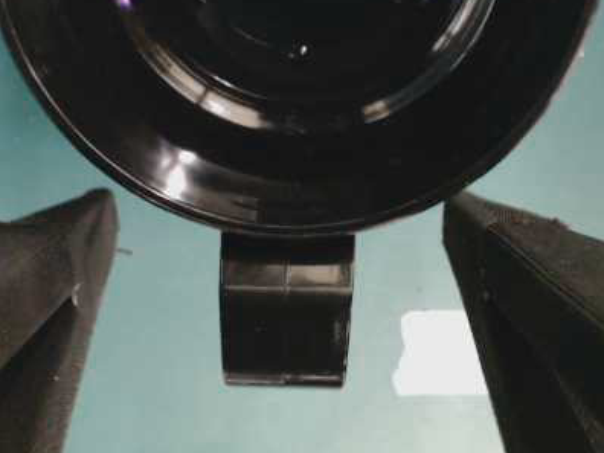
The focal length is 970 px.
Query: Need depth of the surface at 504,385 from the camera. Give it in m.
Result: Close to 0.137 m.
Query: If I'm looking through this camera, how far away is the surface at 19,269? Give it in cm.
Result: Looks like 11.1 cm.
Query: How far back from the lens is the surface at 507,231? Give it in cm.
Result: It's roughly 12.7 cm from the lens.
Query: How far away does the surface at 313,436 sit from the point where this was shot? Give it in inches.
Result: Estimated at 8.0 in.
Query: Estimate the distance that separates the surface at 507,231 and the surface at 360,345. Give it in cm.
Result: That's roughly 7.4 cm.
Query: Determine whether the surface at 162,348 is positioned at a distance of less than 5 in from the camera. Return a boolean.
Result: false
